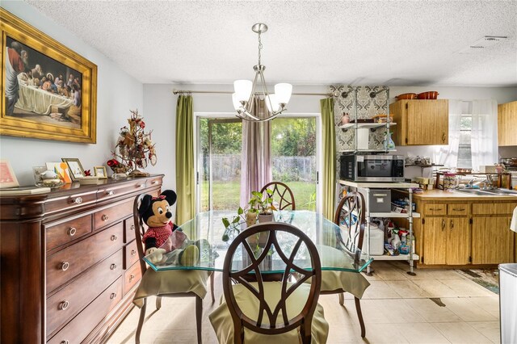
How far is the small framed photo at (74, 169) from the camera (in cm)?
208.7
